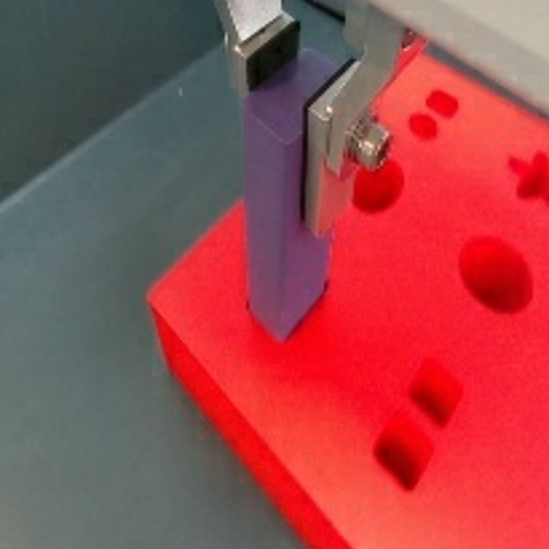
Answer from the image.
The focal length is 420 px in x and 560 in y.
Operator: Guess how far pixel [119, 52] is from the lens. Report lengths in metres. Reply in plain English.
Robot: Approximately 0.318 meters.
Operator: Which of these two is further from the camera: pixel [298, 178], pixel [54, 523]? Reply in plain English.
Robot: That's pixel [54, 523].
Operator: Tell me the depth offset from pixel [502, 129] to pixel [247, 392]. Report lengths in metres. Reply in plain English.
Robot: My estimate is -0.081 meters.
